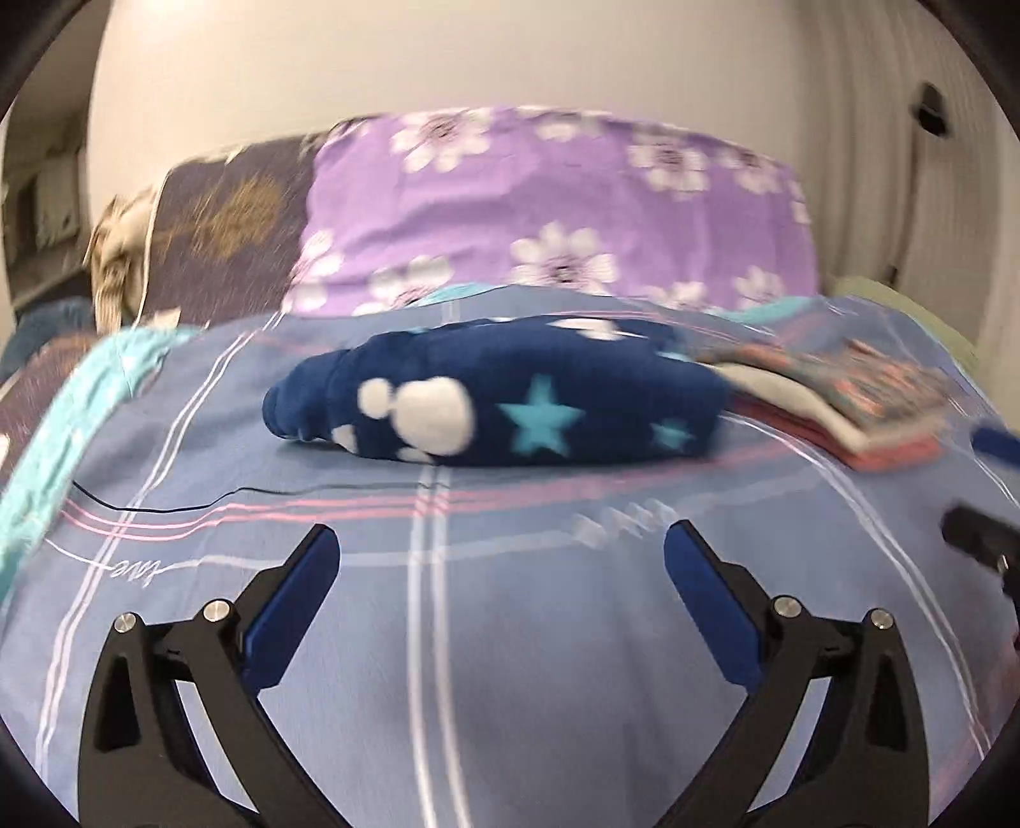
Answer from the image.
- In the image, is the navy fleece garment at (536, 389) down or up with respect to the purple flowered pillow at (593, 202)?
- Down
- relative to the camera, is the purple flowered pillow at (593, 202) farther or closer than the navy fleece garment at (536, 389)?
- Farther
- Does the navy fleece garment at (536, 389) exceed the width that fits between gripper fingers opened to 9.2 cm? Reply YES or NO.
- YES
